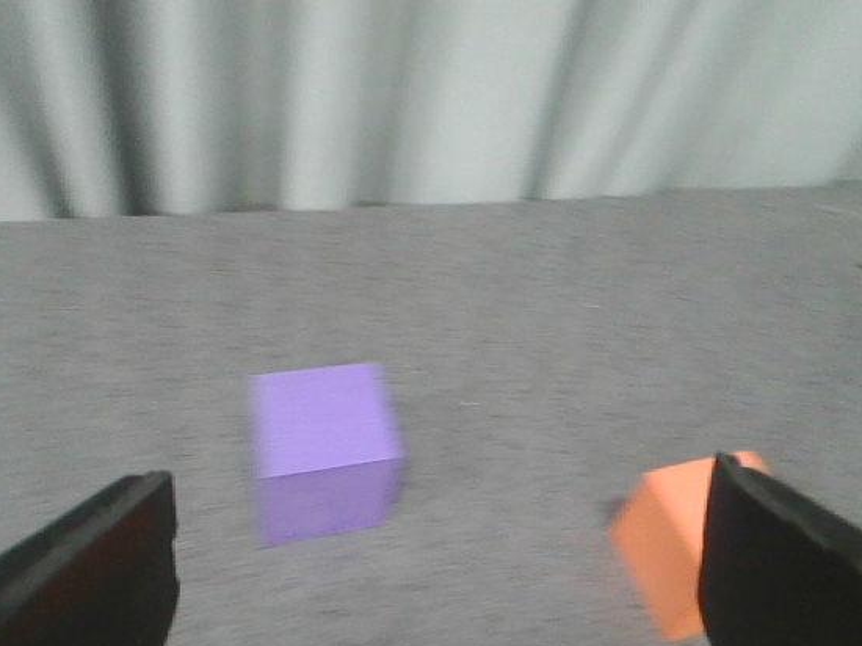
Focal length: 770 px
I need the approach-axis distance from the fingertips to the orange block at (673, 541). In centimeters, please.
Approximately 21 cm.
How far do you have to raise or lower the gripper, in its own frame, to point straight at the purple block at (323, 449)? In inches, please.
Down by 4 in.
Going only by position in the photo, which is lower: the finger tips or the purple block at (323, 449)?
The finger tips.
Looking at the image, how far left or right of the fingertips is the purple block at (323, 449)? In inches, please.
Left by 2 in.
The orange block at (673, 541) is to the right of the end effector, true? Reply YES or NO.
YES.
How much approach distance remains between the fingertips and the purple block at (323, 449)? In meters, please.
Approximately 0.21 m.
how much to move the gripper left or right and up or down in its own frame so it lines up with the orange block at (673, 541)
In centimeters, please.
Right by 11 cm; down by 14 cm.
